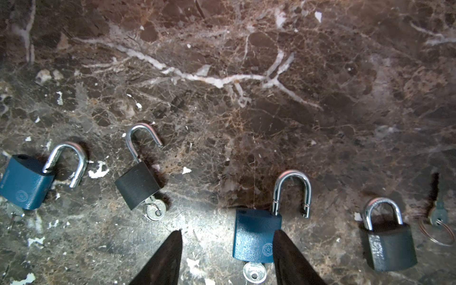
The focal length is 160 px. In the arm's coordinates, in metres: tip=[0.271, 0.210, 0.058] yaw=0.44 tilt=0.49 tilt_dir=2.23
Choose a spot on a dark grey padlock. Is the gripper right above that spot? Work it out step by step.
Dark grey padlock: pixel (388, 245)
Where the gripper would land: (230, 209)
Error right in the picture ≈ 0.119 m
Error up in the picture ≈ -0.019 m
Picture right, in the arm's axes = (cos(yaw), sin(yaw)) = (cos(0.44), sin(0.44)) = (0.905, 0.426)
Picture up, in the arm's axes = (-sin(yaw), cos(yaw)) = (-0.426, 0.905)
Move = error right * picture right + error up * picture up = 0.119 * (0.905, 0.426) + (-0.019) * (-0.426, 0.905) = (0.116, 0.033) m
Target = tip + move = (0.271, 0.210) + (0.116, 0.033) = (0.387, 0.243) m
Length of the move = sqrt(0.116^2 + 0.033^2) = 0.121 m
Lined up (within 0.02 m)? 0.121 >= 0.02, so no
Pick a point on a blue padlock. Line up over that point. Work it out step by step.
Blue padlock: pixel (257, 225)
Where the gripper would land: (230, 209)
Error right in the picture ≈ 0.022 m
Error up in the picture ≈ -0.006 m
Picture right, in the arm's axes = (cos(yaw), sin(yaw)) = (cos(0.44), sin(0.44)) = (0.905, 0.426)
Picture up, in the arm's axes = (-sin(yaw), cos(yaw)) = (-0.426, 0.905)
Move = error right * picture right + error up * picture up = 0.022 * (0.905, 0.426) + (-0.006) * (-0.426, 0.905) = (0.022, 0.004) m
Target = tip + move = (0.271, 0.210) + (0.022, 0.004) = (0.293, 0.214) m
Length of the move = sqrt(0.022^2 + 0.004^2) = 0.022 m
Lined up before the move (within 0.02 m)? 0.022 >= 0.02, so no
